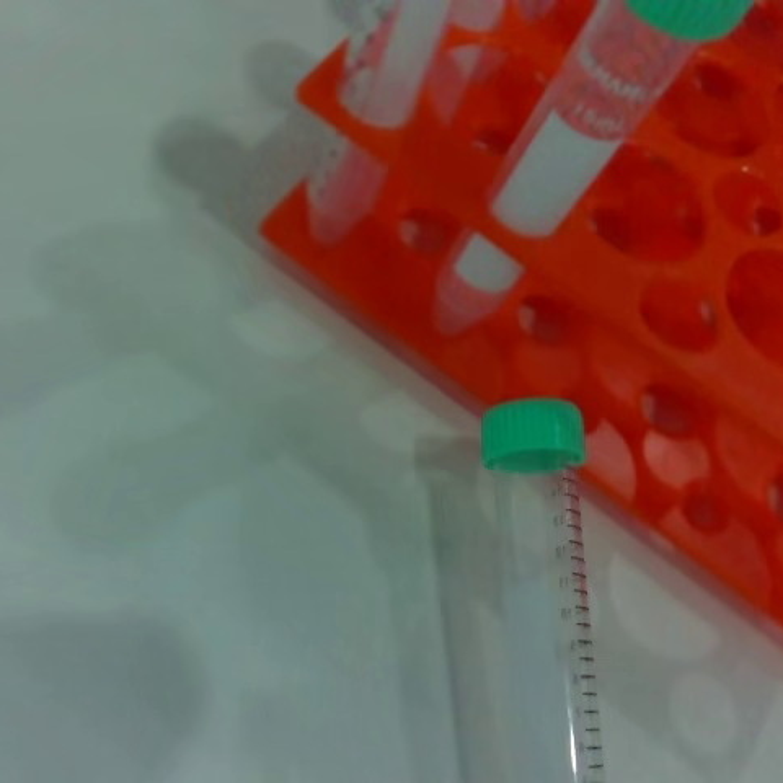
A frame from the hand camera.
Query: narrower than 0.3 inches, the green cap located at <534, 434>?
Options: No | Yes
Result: No
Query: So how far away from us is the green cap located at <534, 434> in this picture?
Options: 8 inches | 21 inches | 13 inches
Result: 8 inches
